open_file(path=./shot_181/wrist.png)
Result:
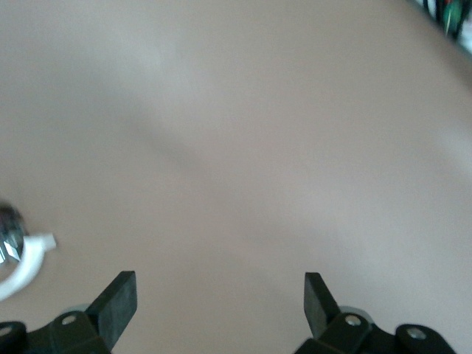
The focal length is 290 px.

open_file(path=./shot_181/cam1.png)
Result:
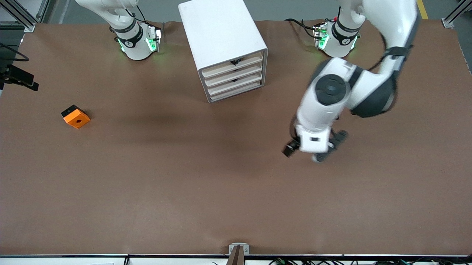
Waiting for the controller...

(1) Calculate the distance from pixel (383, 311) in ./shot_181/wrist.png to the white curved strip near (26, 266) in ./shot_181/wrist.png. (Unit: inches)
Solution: My estimate is 20.3 inches.
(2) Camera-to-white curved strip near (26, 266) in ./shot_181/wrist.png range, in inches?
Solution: I'd say 15.5 inches.
